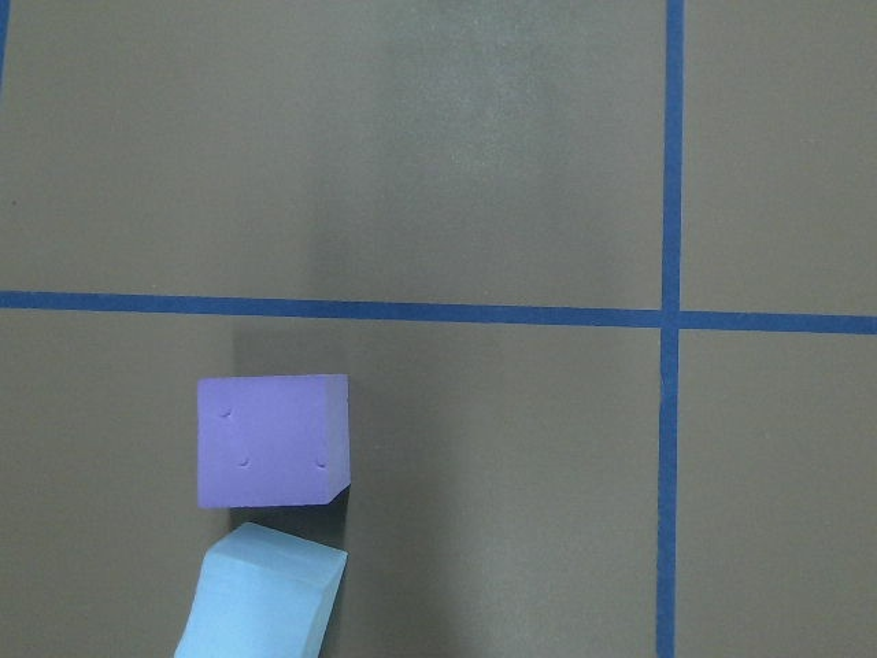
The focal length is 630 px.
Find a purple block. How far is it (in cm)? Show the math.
Position in the image: (272, 432)
Endpoints: (199, 443), (348, 439)
Apparent size = sqrt((348 - 199)^2 + (443 - 439)^2) = 149 px
Actual size: about 7.5 cm
Depth = focal length * actual size / apparent size = 630 * 7.5 / 149 = 31.7 cm
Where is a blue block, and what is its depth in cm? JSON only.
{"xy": [266, 592], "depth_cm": 29.5}
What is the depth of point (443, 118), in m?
0.370
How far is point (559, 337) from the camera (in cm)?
35.9
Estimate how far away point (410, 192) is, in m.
0.367
